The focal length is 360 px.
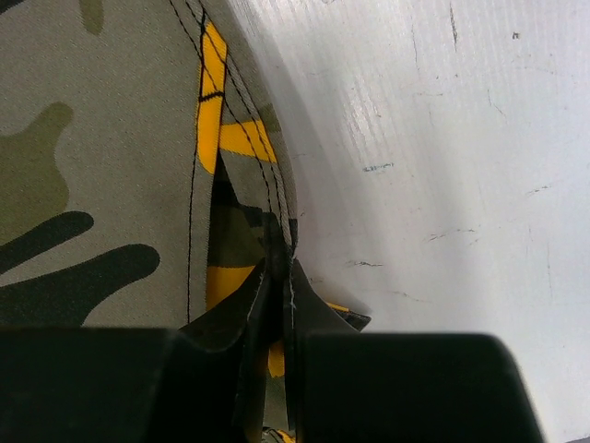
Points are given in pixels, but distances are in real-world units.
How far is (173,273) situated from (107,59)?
8.4 centimetres

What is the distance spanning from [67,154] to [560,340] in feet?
0.788

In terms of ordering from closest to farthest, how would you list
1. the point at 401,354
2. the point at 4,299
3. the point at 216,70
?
the point at 401,354 → the point at 216,70 → the point at 4,299

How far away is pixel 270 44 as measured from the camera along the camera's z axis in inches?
4.92

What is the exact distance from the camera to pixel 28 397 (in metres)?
0.029

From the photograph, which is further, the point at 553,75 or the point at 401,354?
the point at 553,75

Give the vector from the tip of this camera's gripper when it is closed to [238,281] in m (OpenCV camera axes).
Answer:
(-0.018, 0.006, 0.002)

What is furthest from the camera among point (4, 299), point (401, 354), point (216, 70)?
point (4, 299)

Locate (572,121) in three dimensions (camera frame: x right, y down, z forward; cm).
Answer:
(10.5, -4.0, 13.6)

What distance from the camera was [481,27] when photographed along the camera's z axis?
0.122 metres

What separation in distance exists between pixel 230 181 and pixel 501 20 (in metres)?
0.109

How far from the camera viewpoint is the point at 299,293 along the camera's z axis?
10.3 cm

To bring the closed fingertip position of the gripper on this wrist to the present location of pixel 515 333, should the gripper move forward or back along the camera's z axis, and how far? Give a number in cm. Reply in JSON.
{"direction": "forward", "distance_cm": 3.0}

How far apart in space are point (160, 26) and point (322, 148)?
6.9 cm

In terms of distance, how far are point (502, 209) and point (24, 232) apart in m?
0.198

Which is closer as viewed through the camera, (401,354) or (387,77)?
(401,354)

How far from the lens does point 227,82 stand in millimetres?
122

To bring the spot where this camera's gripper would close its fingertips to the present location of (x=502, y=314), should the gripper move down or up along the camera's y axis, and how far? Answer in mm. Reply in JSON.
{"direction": "down", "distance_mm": 26}

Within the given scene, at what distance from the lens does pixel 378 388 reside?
0.030 metres

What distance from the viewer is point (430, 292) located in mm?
169

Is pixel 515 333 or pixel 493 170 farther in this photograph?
pixel 515 333

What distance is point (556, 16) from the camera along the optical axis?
0.121 m

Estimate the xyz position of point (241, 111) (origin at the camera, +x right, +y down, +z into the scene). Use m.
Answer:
(-0.018, -0.040, 0.125)

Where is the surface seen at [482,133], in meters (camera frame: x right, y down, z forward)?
(0.072, -0.036, 0.137)

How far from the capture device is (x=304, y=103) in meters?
0.133

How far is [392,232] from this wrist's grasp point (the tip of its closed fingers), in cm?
5.0

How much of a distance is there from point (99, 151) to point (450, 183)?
13.7 cm
